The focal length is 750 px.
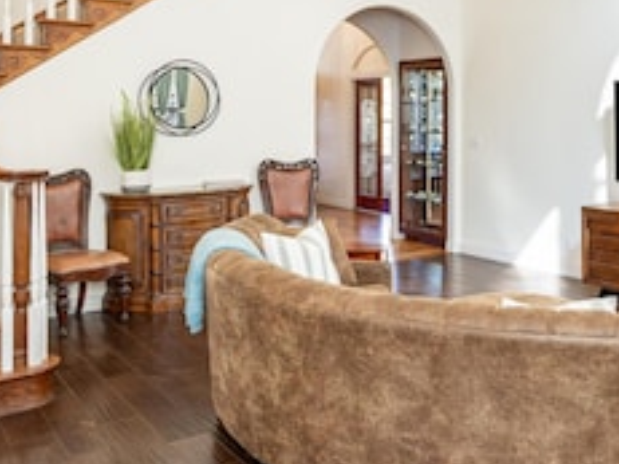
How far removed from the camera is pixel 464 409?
7.55ft

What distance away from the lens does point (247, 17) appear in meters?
6.38

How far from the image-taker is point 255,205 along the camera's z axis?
22.0ft

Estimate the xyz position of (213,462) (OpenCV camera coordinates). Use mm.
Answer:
(-333, 897, 3399)

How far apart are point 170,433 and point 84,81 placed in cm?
313

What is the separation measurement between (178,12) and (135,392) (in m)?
3.12

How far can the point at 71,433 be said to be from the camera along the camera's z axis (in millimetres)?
3819

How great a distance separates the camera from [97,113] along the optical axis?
5996 millimetres

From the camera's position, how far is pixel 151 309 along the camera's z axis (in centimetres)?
583

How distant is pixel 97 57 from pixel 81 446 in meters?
3.20

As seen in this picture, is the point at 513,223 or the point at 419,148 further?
the point at 419,148

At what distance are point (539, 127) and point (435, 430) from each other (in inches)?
182

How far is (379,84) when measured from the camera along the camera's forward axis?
407 inches

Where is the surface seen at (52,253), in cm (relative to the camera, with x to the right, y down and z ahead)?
(-158, 9, 554)

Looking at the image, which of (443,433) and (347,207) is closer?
(443,433)

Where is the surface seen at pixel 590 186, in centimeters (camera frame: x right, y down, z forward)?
(233, -35, 594)

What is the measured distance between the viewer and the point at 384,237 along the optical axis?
28.4ft

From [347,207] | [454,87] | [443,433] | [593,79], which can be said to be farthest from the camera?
[347,207]

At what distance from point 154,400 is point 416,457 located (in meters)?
1.99

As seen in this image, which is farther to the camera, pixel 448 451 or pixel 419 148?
pixel 419 148

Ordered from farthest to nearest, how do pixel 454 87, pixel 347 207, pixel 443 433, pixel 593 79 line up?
pixel 347 207 > pixel 454 87 > pixel 593 79 > pixel 443 433

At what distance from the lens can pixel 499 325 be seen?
2.20 m

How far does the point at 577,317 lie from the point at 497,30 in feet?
17.3
